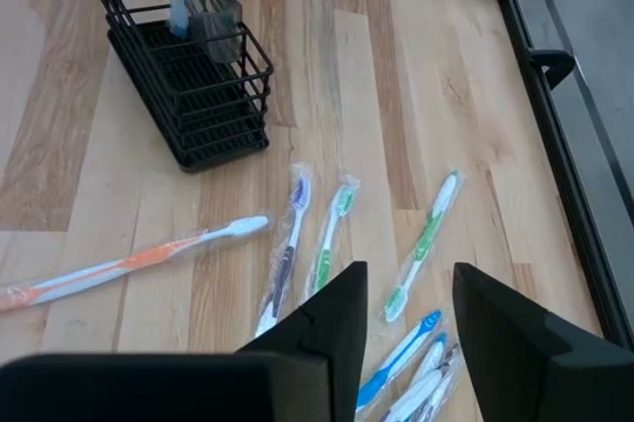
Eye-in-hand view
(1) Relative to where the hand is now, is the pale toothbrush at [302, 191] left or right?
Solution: left
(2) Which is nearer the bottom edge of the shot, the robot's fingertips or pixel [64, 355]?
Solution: pixel [64, 355]
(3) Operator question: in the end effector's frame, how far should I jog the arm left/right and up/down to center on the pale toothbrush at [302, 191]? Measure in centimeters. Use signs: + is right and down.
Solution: -7.7, 4.9
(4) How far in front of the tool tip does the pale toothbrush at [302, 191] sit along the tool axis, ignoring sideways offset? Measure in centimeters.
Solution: 23.4
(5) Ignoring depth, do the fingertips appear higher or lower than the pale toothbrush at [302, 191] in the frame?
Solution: lower
